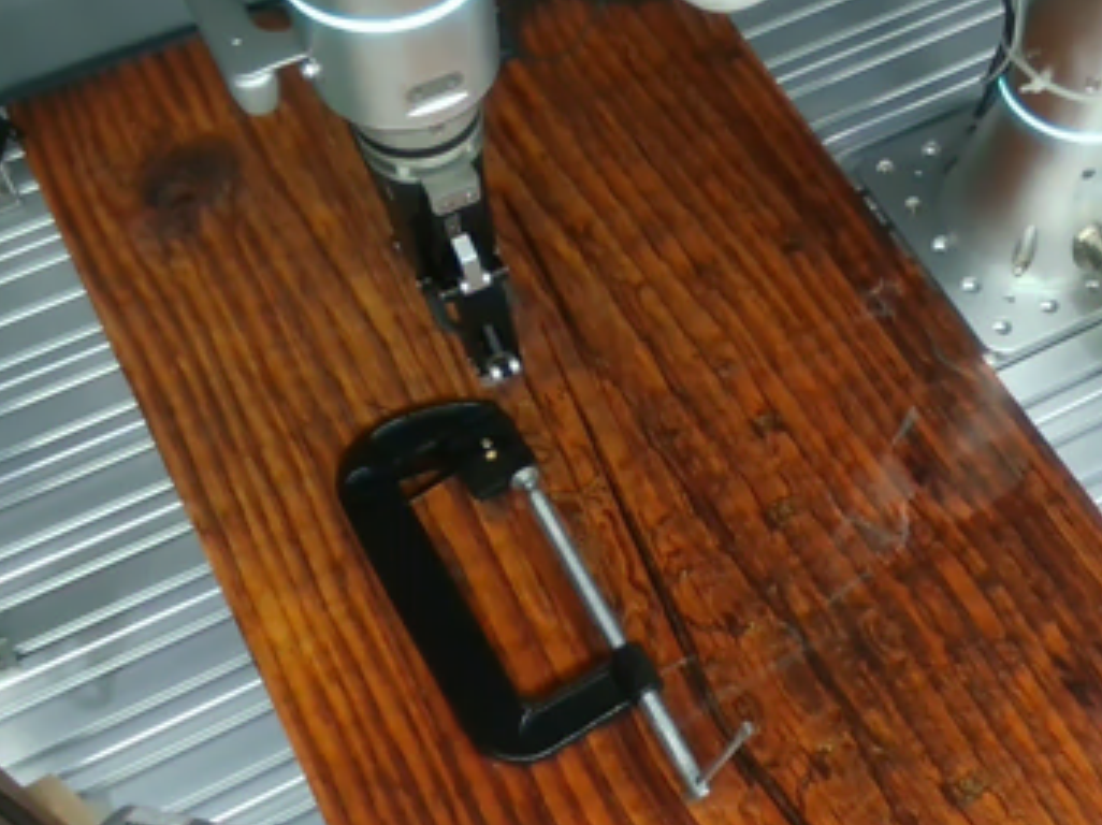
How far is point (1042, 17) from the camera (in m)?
1.02
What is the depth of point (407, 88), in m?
0.72
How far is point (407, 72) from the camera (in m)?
0.71
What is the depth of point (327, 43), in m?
0.70
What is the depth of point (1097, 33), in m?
1.00
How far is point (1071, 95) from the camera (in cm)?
104.9
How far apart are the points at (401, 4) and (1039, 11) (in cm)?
51.7
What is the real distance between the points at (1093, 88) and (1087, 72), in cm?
1.6
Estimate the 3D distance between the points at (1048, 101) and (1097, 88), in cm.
3.8
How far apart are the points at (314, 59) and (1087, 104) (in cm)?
57.1
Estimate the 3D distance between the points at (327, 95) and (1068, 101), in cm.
55.1
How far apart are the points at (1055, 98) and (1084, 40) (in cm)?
5.9
